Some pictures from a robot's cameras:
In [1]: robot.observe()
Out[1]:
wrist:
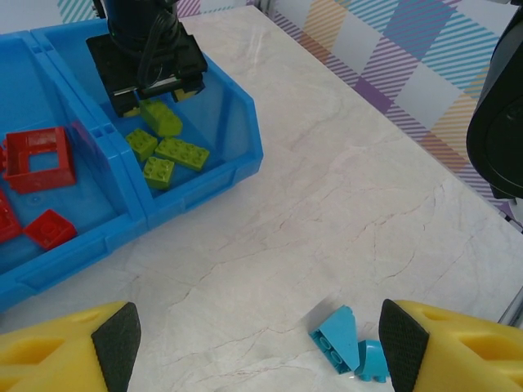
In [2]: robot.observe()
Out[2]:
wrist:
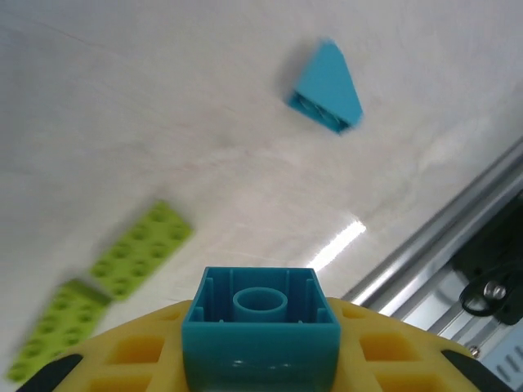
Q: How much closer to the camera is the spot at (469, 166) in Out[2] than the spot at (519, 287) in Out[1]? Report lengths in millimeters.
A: 161 millimetres.
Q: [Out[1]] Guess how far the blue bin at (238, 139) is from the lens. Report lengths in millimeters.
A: Approx. 385 millimetres.
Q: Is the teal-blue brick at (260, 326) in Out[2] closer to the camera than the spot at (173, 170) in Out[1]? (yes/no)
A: Yes.
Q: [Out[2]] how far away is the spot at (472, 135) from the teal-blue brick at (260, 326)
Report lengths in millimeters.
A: Approx. 265 millimetres.
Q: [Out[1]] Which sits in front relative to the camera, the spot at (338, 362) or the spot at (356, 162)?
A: The spot at (338, 362).
